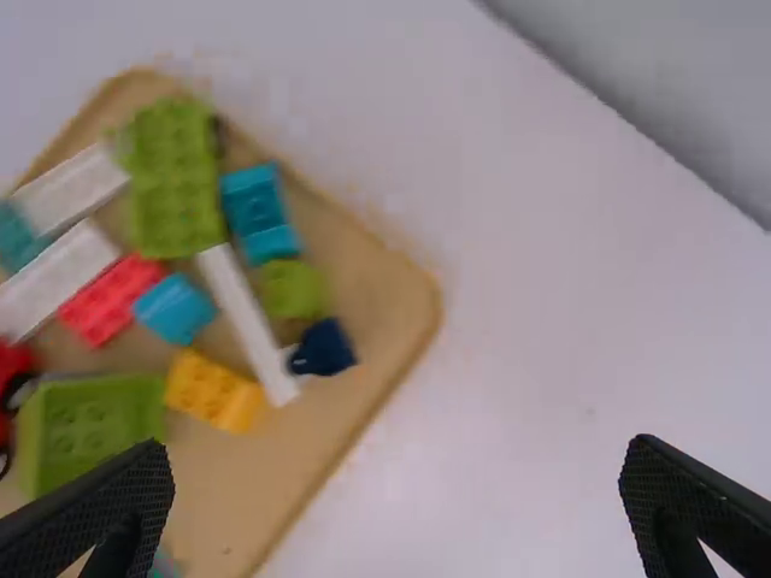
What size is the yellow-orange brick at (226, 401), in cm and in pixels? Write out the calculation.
Physical size ~ 6.1 cm
Opposite edges: (168, 372), (258, 418)
Apparent size = sqrt((258 - 168)**2 + (418 - 372)**2) = 101 px
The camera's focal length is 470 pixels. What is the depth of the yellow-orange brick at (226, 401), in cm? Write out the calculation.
Distance from the camera = focal length * physical size / apparent size = 470 * 6.1 / 101 = 28.4 cm
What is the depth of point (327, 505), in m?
0.30
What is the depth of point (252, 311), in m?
0.26
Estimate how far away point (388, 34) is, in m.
0.32
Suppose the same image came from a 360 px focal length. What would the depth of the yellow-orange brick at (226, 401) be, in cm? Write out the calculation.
Distance from the camera = focal length * physical size / apparent size = 360 * 6.1 / 101 = 21.7 cm
